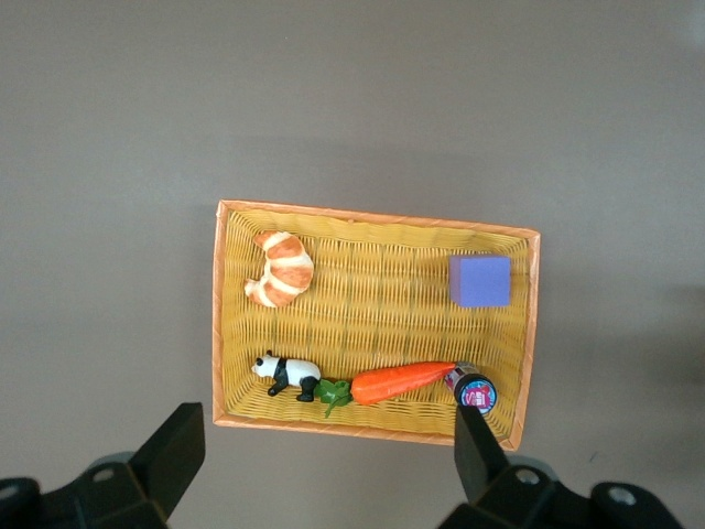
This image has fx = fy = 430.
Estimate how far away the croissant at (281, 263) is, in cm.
55.2
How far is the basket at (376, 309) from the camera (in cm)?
52.9
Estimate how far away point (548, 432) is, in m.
0.609
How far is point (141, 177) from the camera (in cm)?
56.9
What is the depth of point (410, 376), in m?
0.570
